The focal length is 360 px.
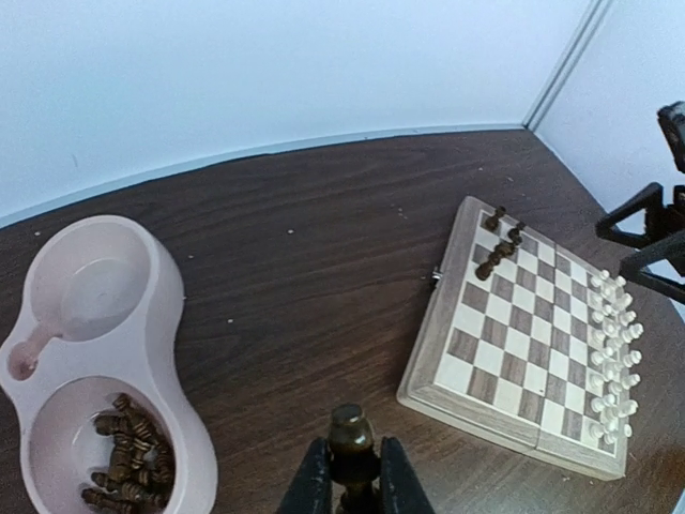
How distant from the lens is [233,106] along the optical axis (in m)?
0.406

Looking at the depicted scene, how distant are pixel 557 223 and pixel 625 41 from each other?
17.22 inches

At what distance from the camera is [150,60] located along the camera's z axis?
0.993ft

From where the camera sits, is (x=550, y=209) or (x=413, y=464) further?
(x=550, y=209)

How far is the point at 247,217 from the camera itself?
0.388 metres

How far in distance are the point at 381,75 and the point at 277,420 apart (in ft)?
1.515

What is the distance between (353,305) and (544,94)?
0.689 meters

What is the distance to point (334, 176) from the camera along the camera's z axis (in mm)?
456

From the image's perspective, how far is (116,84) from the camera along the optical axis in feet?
0.985

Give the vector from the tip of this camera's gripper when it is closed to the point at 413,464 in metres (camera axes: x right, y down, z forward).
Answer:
(0.052, 0.117, 0.184)

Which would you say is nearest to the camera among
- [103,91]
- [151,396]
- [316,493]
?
[316,493]

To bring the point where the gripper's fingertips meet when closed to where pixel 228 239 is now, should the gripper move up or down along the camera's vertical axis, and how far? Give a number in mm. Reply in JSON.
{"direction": "up", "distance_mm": 83}

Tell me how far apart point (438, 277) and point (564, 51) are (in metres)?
0.625

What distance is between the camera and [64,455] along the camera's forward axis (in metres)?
0.197

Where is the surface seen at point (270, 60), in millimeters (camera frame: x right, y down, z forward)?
(-99, -249, 378)

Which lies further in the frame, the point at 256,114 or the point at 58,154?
the point at 256,114

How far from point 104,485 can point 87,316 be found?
15.4 cm

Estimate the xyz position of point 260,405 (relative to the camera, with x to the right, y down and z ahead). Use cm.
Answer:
(-7.7, 11.5, 28.1)

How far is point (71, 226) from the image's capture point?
0.270 metres

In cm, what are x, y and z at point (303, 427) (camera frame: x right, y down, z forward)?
(-4.1, 13.3, 27.8)

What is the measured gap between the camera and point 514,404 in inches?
11.87

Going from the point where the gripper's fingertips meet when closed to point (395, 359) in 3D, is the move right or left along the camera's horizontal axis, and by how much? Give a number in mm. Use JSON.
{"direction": "right", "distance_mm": 40}

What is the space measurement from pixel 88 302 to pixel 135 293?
0.051 metres

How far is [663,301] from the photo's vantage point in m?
0.493

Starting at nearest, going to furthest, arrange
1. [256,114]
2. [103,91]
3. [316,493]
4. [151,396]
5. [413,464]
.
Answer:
[316,493] → [151,396] → [413,464] → [103,91] → [256,114]

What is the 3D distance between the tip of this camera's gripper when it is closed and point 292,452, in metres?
0.203

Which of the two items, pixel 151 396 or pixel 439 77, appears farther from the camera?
pixel 439 77
